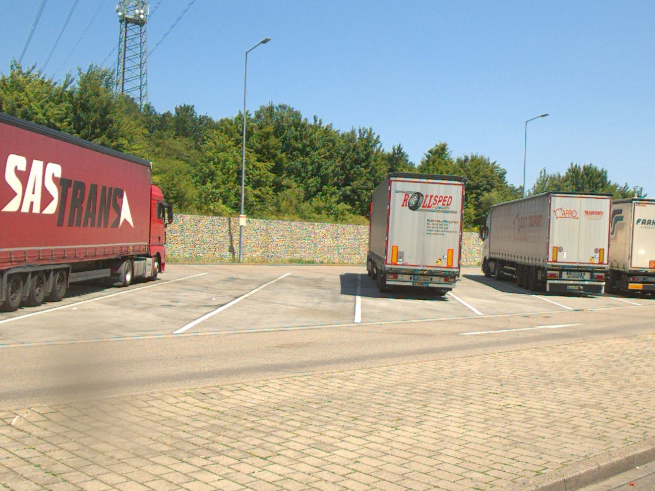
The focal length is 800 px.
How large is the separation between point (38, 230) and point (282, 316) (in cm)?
592

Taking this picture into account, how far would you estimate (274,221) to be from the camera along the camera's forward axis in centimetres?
5124

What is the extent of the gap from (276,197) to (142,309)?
119 feet

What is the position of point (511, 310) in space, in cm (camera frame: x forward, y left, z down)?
(2383, -556, 186)

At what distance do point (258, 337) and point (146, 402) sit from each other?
7676mm

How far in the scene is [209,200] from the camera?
50723 millimetres

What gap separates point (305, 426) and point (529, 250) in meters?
29.9

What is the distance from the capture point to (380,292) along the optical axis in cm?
2929

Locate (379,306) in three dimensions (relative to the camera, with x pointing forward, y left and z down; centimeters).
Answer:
(2325, -151, 169)

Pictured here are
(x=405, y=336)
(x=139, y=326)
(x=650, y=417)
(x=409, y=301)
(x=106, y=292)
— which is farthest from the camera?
(x=409, y=301)

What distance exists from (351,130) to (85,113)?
23611mm

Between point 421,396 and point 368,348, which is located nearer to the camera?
point 421,396

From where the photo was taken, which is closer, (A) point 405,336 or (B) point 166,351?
(B) point 166,351

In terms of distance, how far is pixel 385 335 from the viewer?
50.9 ft

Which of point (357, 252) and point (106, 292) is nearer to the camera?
point (106, 292)

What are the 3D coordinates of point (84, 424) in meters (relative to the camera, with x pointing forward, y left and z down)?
(6.53, 1.95, 1.37)

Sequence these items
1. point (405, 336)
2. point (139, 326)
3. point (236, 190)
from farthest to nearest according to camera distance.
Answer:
point (236, 190) → point (139, 326) → point (405, 336)

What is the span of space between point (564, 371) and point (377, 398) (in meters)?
3.24

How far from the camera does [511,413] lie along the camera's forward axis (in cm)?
737

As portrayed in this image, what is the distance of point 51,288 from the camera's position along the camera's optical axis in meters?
20.0

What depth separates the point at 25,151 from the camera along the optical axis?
18069 mm

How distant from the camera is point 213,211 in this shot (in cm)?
5080

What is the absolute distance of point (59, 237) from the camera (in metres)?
20.2
